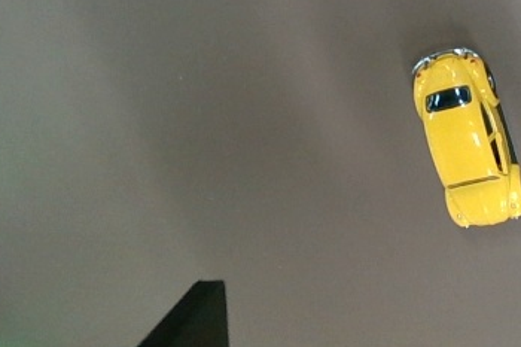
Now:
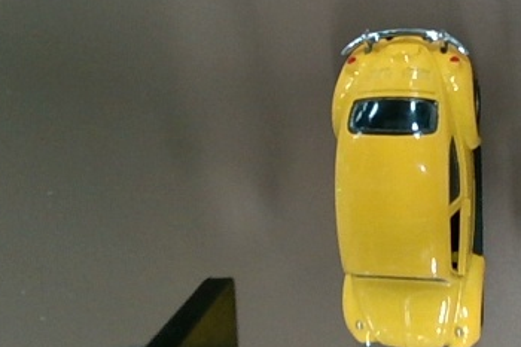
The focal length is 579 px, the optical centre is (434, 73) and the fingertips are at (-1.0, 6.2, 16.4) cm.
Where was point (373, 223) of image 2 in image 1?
[452, 157]
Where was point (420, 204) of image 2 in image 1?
[473, 141]
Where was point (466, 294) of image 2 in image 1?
[512, 184]
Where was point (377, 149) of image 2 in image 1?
[444, 118]
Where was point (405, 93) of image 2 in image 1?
[451, 85]
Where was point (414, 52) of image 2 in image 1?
[450, 63]
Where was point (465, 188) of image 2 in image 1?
[495, 127]
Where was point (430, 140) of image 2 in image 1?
[470, 106]
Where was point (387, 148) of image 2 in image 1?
[449, 116]
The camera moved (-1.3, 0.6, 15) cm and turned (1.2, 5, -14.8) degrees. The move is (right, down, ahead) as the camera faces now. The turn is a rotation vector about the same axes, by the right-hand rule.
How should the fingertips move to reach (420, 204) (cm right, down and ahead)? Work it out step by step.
Same point in image 1: (473, 141)
Lens distortion: small
Corrected for the turn = (473, 141) rotated by (-1.2, -5, 14.8) degrees = (403, 154)
Shift in y = 154 - 204 = -50 px
Pixels from centre = 154 - 73 = 81 px
Depth = (focal length * move down - pixels from centre * move ahead) / shift = (579 * 0.6 - 81 * 15) / (-50) = (347.4 - 1215) / (-50) = -867.6 / (-50) = 17.4 cm
Right of the camera = (x - centre x) * depth / focal length = (420 - 434) * 17.4 / 579 = -0.4 cm
Down from the camera = (y - centre y) * depth / focal length = (204 - 73) * 17.4 / 579 = 3.9 cm
Offset = (right, down, depth) - fingertips = (-0.4, 3.9, 17.4) - (-1.0, 6.2, 16.4) = (0.6, -2.3, 1.0) cm
If I closed now, would that point be between the fingertips? no
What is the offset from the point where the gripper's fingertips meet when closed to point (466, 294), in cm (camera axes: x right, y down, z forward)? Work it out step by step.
Same point in image 1: (512, 184)
Lens distortion: small
Corrected for the turn = (512, 184) rotated by (-1.2, -5, 14.8) degrees = (429, 206)
Shift in y = 206 - 294 = -88 px
Pixels from centre = 206 - 73 = 133 px
Depth = (focal length * move down - pixels from centre * move ahead) / shift = (579 * 0.6 - 133 * 15) / (-88) = (347.4 - 1995) / (-88) = -1647.6 / (-88) = 18.7 cm
Right of the camera = (x - centre x) * depth / focal length = (466 - 434) * 18.7 / 579 = 1.0 cm
Down from the camera = (y - centre y) * depth / focal length = (294 - 73) * 18.7 / 579 = 7.1 cm
Offset = (right, down, depth) - fingertips = (1.0, 7.1, 18.7) - (-1.0, 6.2, 16.4) = (2.0, 0.9, 2.3) cm
If I closed now, would that point be between the fingertips? no
